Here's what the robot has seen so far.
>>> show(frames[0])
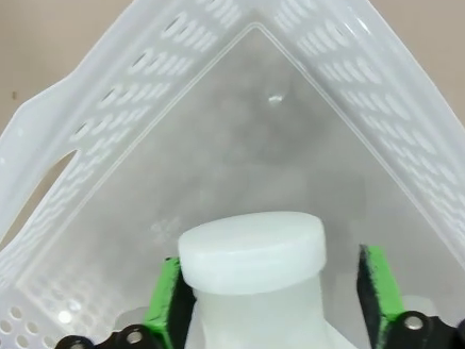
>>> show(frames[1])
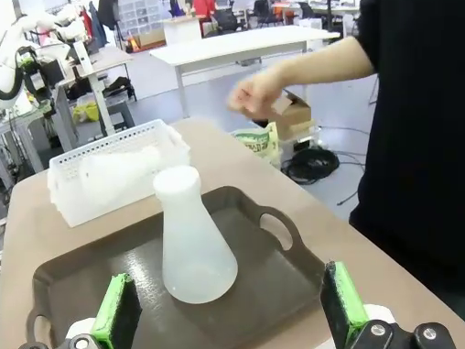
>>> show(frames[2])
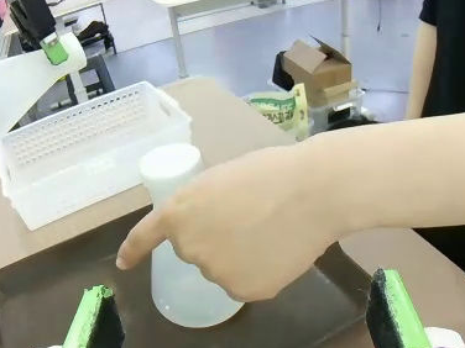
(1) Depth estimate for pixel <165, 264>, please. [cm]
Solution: approx. 39.3 centimetres
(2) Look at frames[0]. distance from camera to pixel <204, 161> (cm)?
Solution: approx. 16.3 centimetres
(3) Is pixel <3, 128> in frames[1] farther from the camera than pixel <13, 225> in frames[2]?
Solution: yes
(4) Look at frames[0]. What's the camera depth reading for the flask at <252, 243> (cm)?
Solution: approx. 12.0 centimetres
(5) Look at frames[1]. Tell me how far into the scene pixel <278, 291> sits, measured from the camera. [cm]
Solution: approx. 41.8 centimetres
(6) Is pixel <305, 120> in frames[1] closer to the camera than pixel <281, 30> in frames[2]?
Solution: yes
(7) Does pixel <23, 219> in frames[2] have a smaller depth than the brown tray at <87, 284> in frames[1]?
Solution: no
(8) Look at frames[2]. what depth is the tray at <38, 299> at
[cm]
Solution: approx. 48.4 centimetres
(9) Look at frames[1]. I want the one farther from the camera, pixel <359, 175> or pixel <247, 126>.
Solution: pixel <247, 126>
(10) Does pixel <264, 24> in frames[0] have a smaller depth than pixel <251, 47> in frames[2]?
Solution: yes
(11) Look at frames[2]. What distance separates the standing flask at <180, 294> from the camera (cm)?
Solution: approx. 40.0 centimetres
